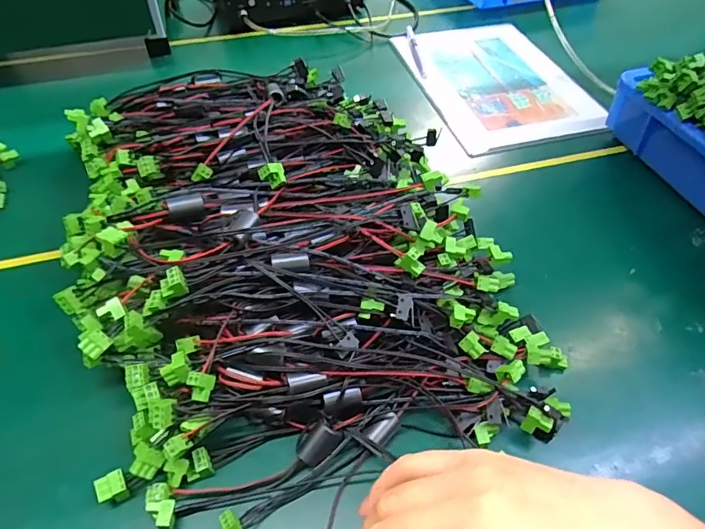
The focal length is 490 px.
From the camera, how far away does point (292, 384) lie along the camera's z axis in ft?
1.09

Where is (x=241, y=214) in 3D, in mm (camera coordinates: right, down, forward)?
(-86, -39, 377)

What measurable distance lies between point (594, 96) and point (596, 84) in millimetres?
25

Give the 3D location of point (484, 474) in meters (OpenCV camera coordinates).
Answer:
(0.052, 0.082, 0.191)

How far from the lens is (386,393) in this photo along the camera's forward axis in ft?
1.22

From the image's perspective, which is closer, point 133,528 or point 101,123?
point 133,528

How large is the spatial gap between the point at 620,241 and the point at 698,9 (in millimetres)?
808

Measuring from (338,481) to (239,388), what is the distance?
0.311 ft

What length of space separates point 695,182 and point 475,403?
35.9 cm

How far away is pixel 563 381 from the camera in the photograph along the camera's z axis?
392 millimetres

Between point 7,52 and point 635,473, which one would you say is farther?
point 7,52

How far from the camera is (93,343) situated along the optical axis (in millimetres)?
351

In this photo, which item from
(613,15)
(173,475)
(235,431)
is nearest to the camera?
(173,475)

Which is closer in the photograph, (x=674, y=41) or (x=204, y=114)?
(x=204, y=114)

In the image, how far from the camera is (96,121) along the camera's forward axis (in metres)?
0.46

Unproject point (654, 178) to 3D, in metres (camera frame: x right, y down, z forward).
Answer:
(0.345, -0.098, 0.553)

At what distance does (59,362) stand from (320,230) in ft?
0.83

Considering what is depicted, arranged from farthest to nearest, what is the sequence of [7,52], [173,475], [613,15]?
[613,15] → [7,52] → [173,475]

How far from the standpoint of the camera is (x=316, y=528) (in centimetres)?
32.4

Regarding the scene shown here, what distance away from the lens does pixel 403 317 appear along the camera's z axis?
0.36 metres

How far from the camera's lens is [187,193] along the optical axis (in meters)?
0.40

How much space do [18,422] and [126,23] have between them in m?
0.62

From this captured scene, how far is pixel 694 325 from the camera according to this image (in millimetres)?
428
